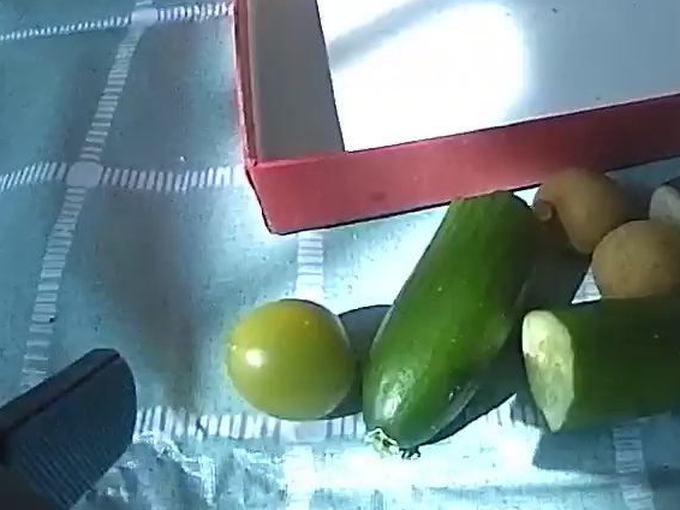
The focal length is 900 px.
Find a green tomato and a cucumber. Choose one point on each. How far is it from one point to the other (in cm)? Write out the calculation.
Green tomato: pixel (288, 355), depth ≈ 23.0 cm
Cucumber: pixel (609, 361), depth ≈ 22.1 cm
Gap in the image plane ≈ 8.3 cm
Depth gap = 23.0 − 22.1 = 0.9 cm
Total distance = √(gap in the image plane² + depth gap²) = √(8.3² + 0.9²) = 8.3 cm
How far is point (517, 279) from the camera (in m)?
0.247
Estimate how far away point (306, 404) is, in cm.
23.2
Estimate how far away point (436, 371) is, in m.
0.229
